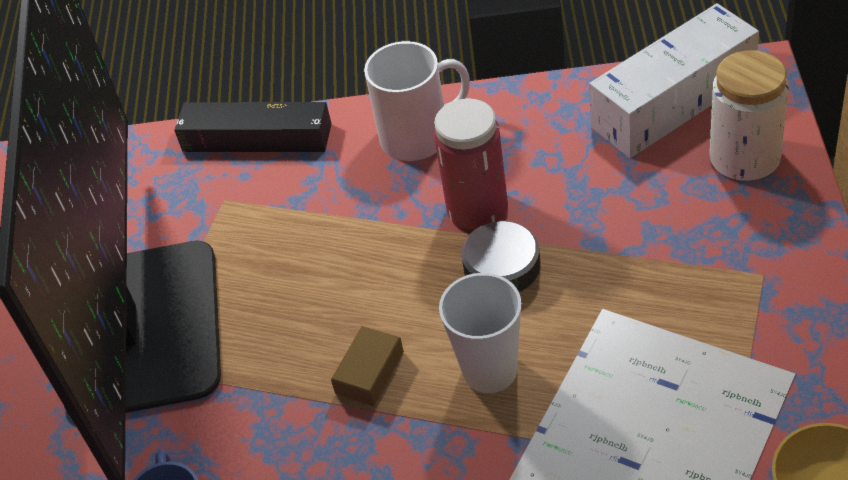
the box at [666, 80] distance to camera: 155 cm
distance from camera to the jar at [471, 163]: 145 cm
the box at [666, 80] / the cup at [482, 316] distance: 38 cm
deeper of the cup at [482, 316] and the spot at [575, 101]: The spot at [575, 101]
